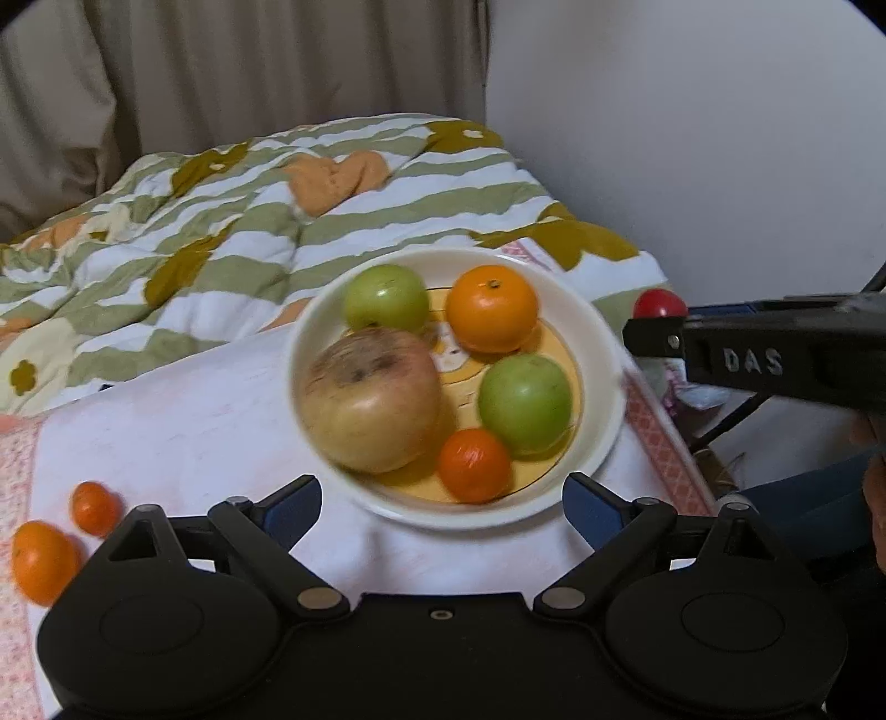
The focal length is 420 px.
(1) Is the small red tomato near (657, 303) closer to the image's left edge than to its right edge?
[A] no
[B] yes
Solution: [A] no
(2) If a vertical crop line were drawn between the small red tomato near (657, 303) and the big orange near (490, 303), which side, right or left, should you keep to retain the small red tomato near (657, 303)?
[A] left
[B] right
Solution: [B] right
